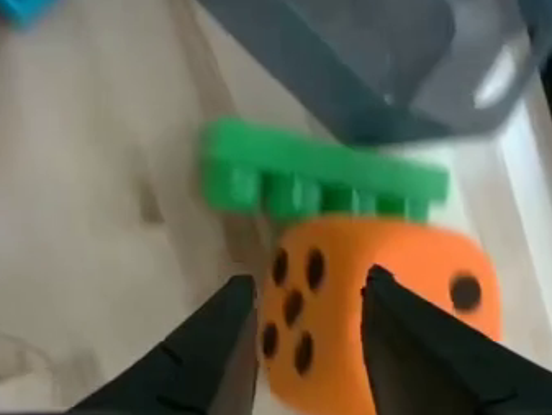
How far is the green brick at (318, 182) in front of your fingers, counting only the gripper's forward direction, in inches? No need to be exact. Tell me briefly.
6 inches ahead.

